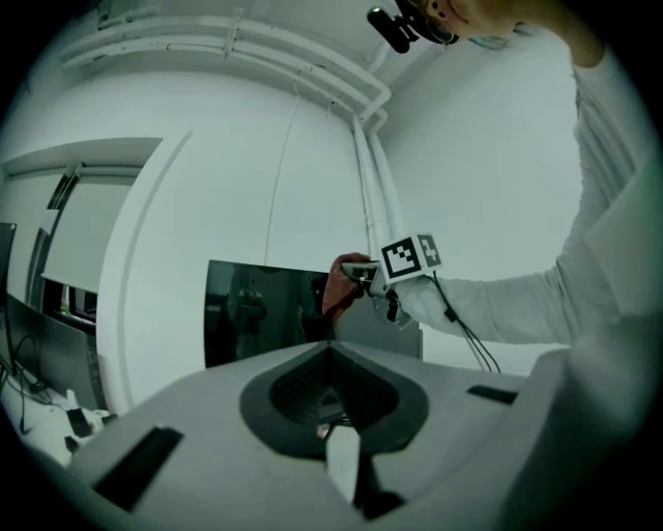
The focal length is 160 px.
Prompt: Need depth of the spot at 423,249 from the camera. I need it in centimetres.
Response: The camera is 20.5 centimetres from the spot at 423,249.

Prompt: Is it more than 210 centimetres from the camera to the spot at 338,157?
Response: nope

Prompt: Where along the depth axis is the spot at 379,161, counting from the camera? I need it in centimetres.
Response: About 108.5 centimetres.

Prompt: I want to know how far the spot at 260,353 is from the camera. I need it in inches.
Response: Somewhere near 9.8 inches.

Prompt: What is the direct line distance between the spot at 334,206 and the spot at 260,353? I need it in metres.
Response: approx 0.712 metres

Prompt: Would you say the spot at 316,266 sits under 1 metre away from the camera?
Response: yep

